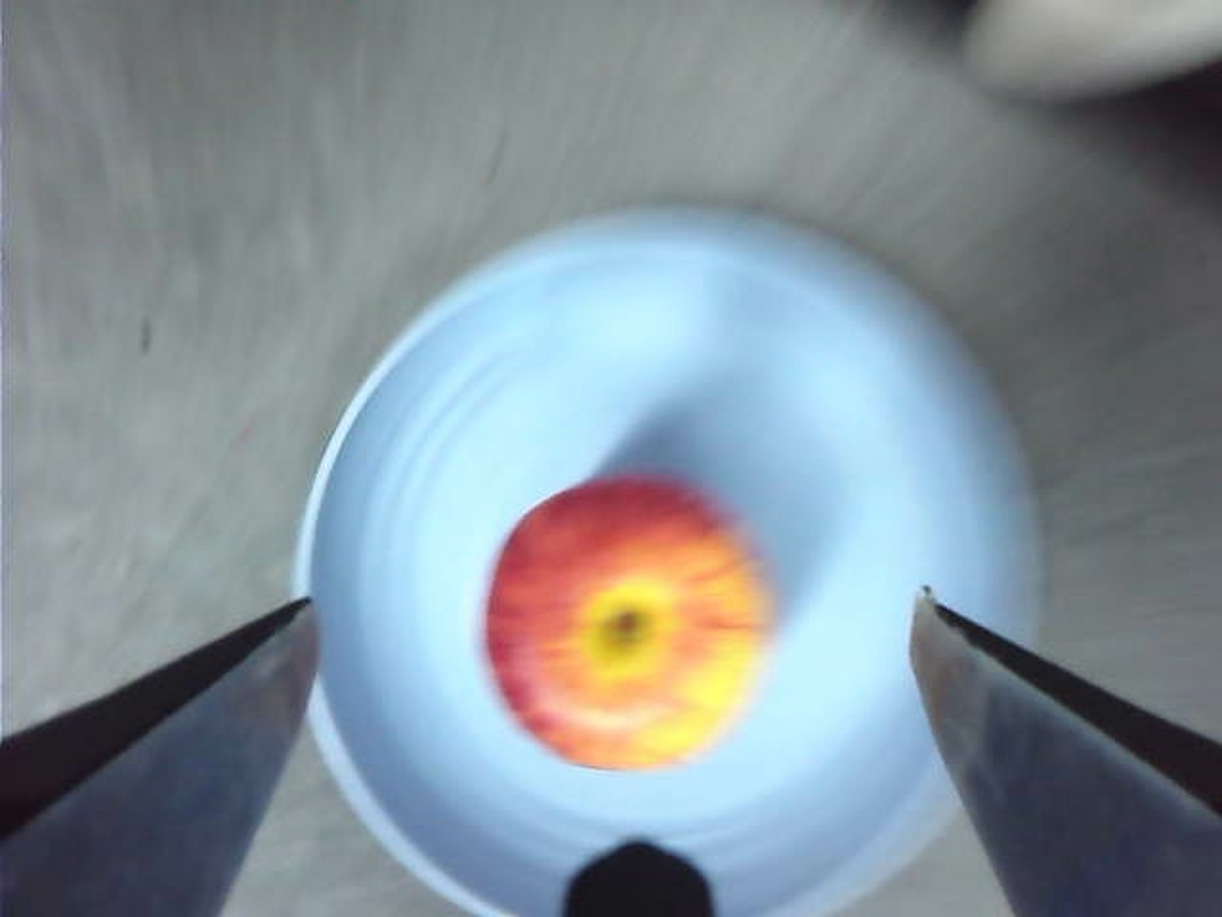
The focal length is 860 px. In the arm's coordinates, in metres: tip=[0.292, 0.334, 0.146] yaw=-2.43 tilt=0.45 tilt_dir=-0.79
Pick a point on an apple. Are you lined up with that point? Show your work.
Apple: at (629, 623)
Where the gripper would land: (632, 590)
Gap right in the picture ~ -0.001 m
Gap up in the picture ~ -0.009 m
Picture right, in the arm's axes = (cos(yaw), sin(yaw)) = (cos(-2.43), sin(-2.43)) = (-0.757, -0.653)
Picture up, in the arm's axes = (-sin(yaw), cos(yaw)) = (0.653, -0.757)
Move = gap right * picture right + gap up * picture up = -0.001 * (-0.757, -0.653) + (-0.009) * (0.653, -0.757) = (-0.005, 0.007) m
Target = tip + move = (0.292, 0.334) + (-0.005, 0.007) = (0.287, 0.341) m
Length of the move = sqrt((-0.005)**2 + 0.007**2) = 0.009 m
Lined up (within 0.02 m)? 0.009 < 0.02, so yes
